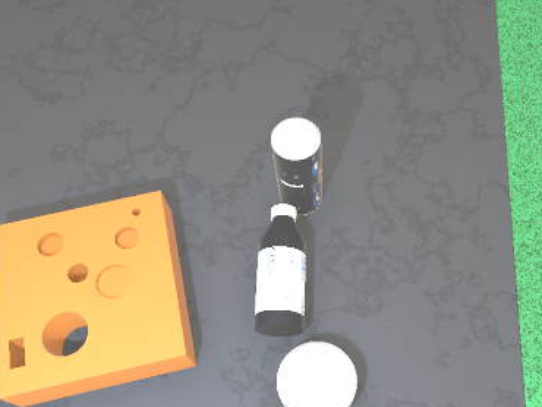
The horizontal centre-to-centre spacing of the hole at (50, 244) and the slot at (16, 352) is 126 mm.
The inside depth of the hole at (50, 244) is 10 mm.
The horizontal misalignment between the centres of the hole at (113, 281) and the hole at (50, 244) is 90 mm.
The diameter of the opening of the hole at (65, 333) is 49 mm.
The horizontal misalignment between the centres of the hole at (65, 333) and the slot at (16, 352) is 52 mm.
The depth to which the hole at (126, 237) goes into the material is 8 mm.
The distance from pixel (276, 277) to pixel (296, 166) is 122 mm.
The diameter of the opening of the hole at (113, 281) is 39 mm.
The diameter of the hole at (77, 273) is 23 mm.
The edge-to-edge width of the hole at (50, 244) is 29 mm.
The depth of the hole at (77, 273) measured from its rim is 29 mm.
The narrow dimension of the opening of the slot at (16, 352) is 16 mm.
